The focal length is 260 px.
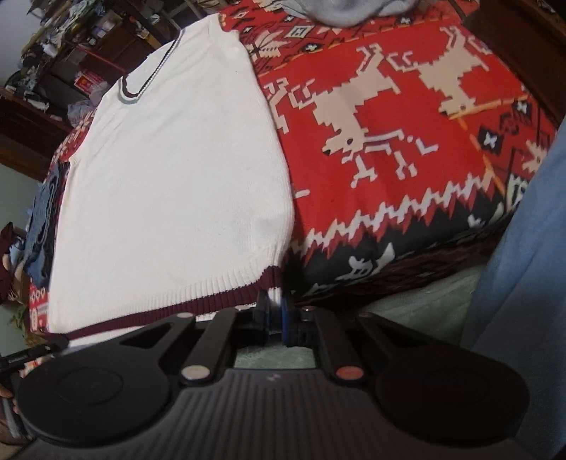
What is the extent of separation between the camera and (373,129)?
19.2cm

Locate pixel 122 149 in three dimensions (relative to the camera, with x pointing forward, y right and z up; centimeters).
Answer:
(34.2, -23.1, 12.8)

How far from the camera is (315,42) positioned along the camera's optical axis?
0.25m

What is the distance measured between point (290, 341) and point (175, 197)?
0.667 feet

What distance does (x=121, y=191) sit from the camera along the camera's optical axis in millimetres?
303

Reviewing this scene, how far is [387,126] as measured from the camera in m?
0.19

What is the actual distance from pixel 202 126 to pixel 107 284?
21.4 centimetres

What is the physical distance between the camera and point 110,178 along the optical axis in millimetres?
330

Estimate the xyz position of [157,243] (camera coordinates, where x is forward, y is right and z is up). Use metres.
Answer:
(0.246, -0.116, -0.011)

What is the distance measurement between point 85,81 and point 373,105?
2.37 meters

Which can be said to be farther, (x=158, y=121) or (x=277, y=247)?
(x=158, y=121)

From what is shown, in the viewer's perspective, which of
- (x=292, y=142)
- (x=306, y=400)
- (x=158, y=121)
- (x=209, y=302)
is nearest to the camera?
(x=306, y=400)

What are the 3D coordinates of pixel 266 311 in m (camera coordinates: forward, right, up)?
(0.104, -0.003, -0.032)

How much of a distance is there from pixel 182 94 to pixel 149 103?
0.09 meters

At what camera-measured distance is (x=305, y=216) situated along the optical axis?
0.650 feet

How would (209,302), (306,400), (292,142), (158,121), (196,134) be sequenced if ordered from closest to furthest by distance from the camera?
(306,400), (209,302), (292,142), (196,134), (158,121)

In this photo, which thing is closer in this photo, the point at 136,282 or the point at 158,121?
the point at 136,282

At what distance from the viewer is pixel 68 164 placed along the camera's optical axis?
1.582ft

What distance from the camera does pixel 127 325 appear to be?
20.5 centimetres

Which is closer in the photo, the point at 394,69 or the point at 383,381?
the point at 383,381

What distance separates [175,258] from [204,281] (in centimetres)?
5.1

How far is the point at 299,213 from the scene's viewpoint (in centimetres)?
20.1

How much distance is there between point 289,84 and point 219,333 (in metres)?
0.26
